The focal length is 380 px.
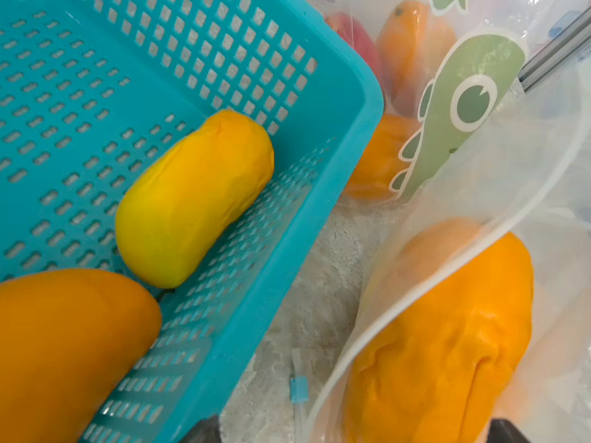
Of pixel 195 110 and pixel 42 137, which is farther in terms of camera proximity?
pixel 195 110

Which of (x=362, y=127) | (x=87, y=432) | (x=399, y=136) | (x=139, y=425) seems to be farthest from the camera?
(x=399, y=136)

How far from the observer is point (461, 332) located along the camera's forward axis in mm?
118

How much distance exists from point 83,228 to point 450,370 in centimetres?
21.4

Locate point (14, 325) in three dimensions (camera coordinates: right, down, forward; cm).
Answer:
(-10.7, 3.8, 17.0)

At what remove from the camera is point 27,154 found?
0.25m

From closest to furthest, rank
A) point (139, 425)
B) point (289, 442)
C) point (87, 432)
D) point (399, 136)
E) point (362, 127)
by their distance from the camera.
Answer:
point (139, 425), point (87, 432), point (362, 127), point (289, 442), point (399, 136)

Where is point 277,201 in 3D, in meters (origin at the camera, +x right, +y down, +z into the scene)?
(-0.009, -0.011, 0.228)

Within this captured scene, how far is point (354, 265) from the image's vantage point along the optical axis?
12.22 inches

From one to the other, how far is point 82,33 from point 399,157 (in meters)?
0.24

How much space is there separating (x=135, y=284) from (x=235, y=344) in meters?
0.09

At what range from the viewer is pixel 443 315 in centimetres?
12.2

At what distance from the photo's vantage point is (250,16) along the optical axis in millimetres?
249

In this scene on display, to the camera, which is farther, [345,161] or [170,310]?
[170,310]

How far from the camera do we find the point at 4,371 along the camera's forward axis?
0.527 ft

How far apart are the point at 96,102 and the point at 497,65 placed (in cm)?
29.6

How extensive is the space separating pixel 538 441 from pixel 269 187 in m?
0.31

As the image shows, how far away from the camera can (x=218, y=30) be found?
26.5 centimetres

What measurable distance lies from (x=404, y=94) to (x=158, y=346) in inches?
8.06

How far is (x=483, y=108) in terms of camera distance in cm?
30.0

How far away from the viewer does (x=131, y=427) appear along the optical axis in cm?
14.9

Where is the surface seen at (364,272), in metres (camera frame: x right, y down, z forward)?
(0.059, 0.040, 0.311)
